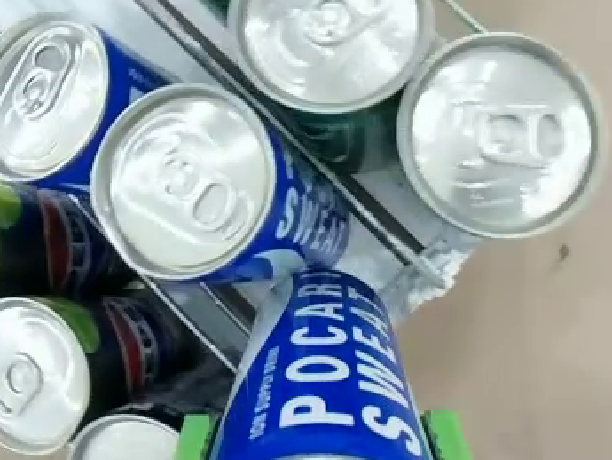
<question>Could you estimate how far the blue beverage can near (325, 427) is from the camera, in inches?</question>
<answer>Looks like 4.1in.</answer>
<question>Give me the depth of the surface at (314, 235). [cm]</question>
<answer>Around 21.4cm.</answer>
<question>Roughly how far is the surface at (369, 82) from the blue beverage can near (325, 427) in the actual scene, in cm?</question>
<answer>Straight line: 9.0cm.</answer>
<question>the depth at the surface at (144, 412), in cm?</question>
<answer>Close to 18.7cm.</answer>
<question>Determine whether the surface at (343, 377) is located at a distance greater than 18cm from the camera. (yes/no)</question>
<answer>No</answer>
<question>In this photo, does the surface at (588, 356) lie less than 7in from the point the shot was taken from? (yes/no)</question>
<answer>No</answer>
